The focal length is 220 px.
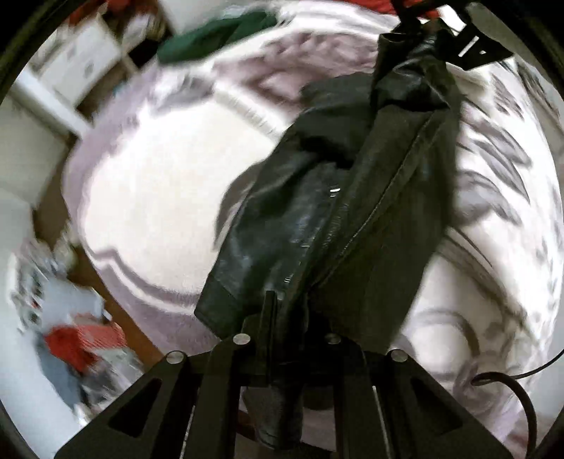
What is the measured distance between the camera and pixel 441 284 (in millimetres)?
200

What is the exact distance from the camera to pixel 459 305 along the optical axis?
0.192 meters

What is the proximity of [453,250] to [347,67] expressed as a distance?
1.215 feet

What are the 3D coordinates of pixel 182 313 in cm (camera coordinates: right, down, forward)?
(-12.0, 8.5, 22.4)

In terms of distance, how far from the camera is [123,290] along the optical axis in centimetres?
24.7

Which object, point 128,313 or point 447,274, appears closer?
point 447,274

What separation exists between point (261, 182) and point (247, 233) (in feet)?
0.192

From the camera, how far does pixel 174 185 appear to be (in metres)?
0.272

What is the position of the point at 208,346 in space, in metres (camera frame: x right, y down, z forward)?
(-0.086, 0.121, 0.215)

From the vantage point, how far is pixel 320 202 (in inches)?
8.64

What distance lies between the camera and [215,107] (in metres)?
0.301

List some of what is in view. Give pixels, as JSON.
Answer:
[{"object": "black leather jacket", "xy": [317, 219]}]

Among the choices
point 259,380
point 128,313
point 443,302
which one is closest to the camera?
point 259,380

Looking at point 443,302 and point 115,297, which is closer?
point 443,302

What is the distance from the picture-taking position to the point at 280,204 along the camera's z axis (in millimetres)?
221

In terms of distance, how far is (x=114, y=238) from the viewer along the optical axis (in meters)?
0.270

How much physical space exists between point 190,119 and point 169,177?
11.5cm

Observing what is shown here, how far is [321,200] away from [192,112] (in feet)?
0.925
